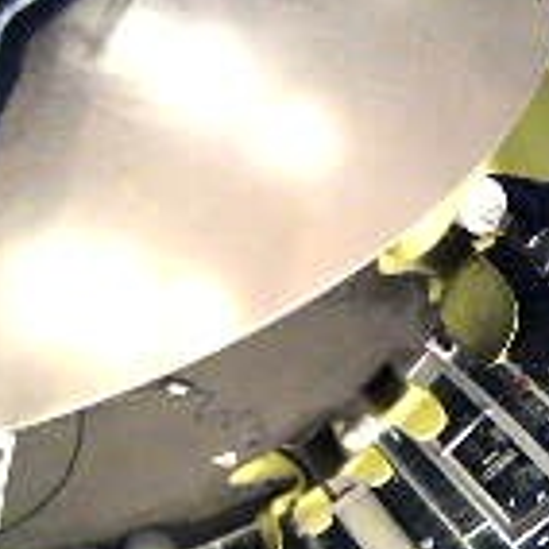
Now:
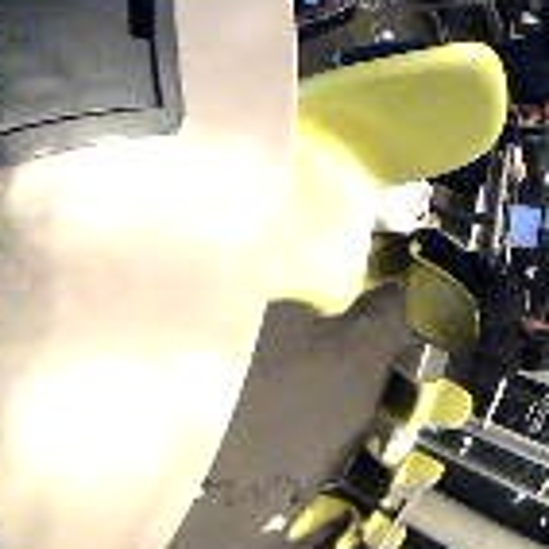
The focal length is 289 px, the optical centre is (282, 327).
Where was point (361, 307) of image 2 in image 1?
[390, 290]
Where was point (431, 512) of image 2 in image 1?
[361, 511]
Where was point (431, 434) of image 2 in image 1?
[391, 440]
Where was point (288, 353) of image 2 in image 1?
hidden
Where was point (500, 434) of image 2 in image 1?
[453, 467]
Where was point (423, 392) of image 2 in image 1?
[407, 394]
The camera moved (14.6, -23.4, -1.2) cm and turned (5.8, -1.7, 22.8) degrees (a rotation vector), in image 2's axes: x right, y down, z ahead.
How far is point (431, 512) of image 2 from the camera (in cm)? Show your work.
Same point in image 1: (361, 511)
Lens distortion: too large to triangulate
Estimated depth ≈ 282.8 cm
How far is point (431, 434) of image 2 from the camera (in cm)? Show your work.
Same point in image 1: (391, 440)
Lens distortion: too large to triangulate
Estimated depth ≈ 352.3 cm
